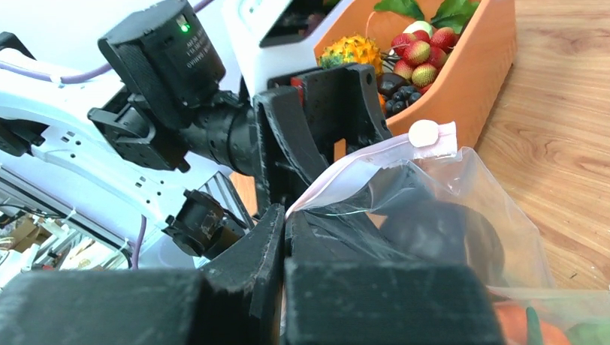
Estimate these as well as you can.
Pixel (306, 239) is how far from pixel (477, 31)?
[A] 0.352 m
[B] 0.741 m
[C] 1.558 m
[D] 3.279 m
=> [A] 0.352 m
Depth estimate for pixel (306, 239), please.
[A] 0.028 m
[B] 0.190 m
[C] 0.053 m
[D] 0.101 m
=> [D] 0.101 m
As seen in the photo, which lies farther from the camera: pixel (477, 31) or pixel (176, 238)?
[A] pixel (176, 238)
[B] pixel (477, 31)
=> [A] pixel (176, 238)
Pixel (34, 196) and pixel (16, 51): distance?
[A] 0.650 m
[B] 0.421 m
=> [B] 0.421 m
From where the camera is, is pixel (285, 97) the more distant one compared to pixel (16, 51)?
[A] Yes
[B] No
=> [B] No
Estimate depth: pixel (34, 196).
[A] 0.319 m
[B] 0.637 m
=> [B] 0.637 m
For the log: distance between pixel (490, 33) and pixel (176, 238)?
[A] 0.311 m
[B] 0.195 m
[C] 0.497 m
[D] 0.122 m
=> [C] 0.497 m
Depth estimate for pixel (490, 33), please.
[A] 0.761 m
[B] 0.381 m
=> [B] 0.381 m
